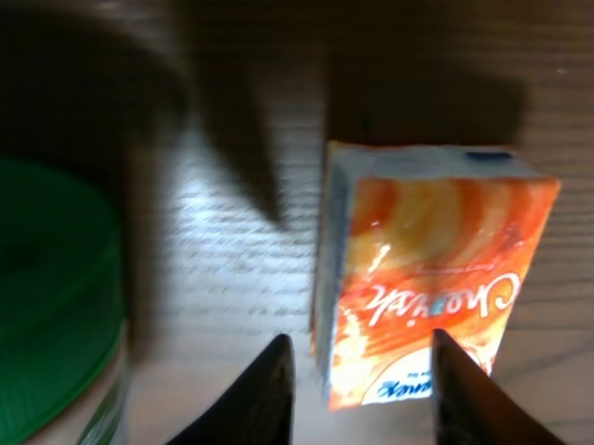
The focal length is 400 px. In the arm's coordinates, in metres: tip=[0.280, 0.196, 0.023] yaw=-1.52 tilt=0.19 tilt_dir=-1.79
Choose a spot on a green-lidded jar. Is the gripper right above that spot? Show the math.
Green-lidded jar: pixel (42, 303)
Going straight down, the gripper lands at: (348, 345)
Gap right in the image ≈ -0.049 m
Gap up in the image ≈ 0.037 m
Image right, in the arm's axes = (cos(yaw), sin(yaw)) = (cos(-1.52), sin(-1.52)) = (0.051, -0.999)
Image up, in the arm's axes = (-sin(yaw), cos(yaw)) = (0.999, 0.051)
Move = gap right × image right + gap up × image up = -0.049 × (0.051, -0.999) + 0.037 × (0.999, 0.051) = (0.034, 0.051) m
Goal = tip + move = (0.280, 0.196) + (0.034, 0.051) = (0.314, 0.247) m
Distance to move = √(0.034² + 0.051²) = 0.061 m
Lined up (within 0.02 m)? 0.061 ≥ 0.02, so no
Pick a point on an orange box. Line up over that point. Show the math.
Orange box: pixel (436, 210)
Going straight down, the gripper lands at: (348, 345)
Gap right in the image ≈ 0.020 m
Gap up in the image ≈ 0.036 m
Image right, in the arm's axes = (cos(yaw), sin(yaw)) = (cos(-1.52), sin(-1.52)) = (0.051, -0.999)
Image up, in the arm's axes = (-sin(yaw), cos(yaw)) = (0.999, 0.051)
Move = gap right × image right + gap up × image up = 0.020 × (0.051, -0.999) + 0.036 × (0.999, 0.051) = (0.037, -0.018) m
Goal = tip + move = (0.280, 0.196) + (0.037, -0.018) = (0.317, 0.178) m
Distance to move = √(0.037² + (-0.018)²) = 0.041 m
Already lined up (within 0.02 m)? 0.041 ≥ 0.02, so no
